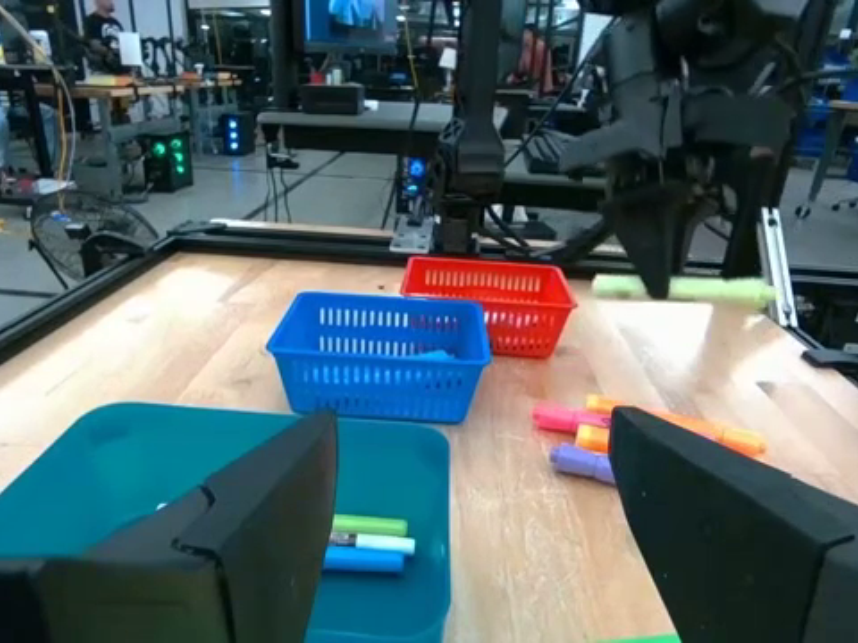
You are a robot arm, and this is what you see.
[request] What offset, measured in the gripper's frame, separates the fingertips from the teal bin @ column 138, row 452? A rough figure will do.
[reply] Measured from the fingertips in the gripper frame, the teal bin @ column 138, row 452 lies 16 cm to the left, 12 cm down and 17 cm forward.
[request] What offset, measured in the gripper's frame, separates the fingertips from the blue marker @ column 345, row 559? A rough figure will do.
[reply] Measured from the fingertips in the gripper frame, the blue marker @ column 345, row 559 lies 5 cm to the left, 15 cm down and 14 cm forward.
